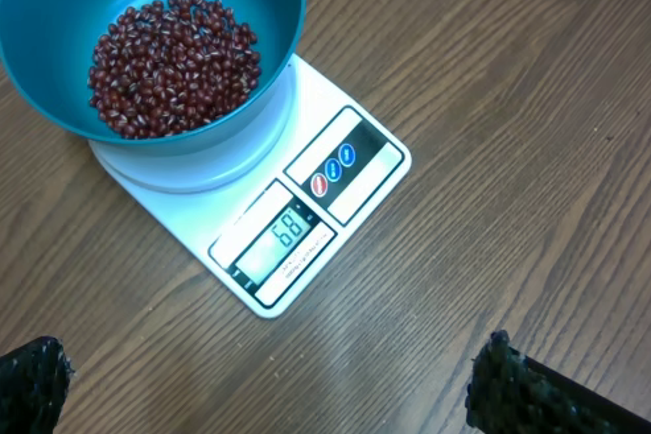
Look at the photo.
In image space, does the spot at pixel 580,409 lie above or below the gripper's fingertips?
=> below
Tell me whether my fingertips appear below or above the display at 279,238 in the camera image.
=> below
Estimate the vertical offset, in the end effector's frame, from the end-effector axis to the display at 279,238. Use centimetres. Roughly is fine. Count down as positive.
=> 7
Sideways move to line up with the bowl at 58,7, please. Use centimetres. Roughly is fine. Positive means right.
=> -14
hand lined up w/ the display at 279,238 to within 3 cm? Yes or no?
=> no
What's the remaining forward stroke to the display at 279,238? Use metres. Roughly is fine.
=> 0.17
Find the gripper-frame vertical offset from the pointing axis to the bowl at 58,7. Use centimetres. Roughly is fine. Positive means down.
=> -7
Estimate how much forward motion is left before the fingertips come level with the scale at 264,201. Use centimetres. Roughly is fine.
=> 19
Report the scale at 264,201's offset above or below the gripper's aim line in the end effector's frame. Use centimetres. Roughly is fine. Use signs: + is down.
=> 5
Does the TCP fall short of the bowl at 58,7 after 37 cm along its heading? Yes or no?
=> no
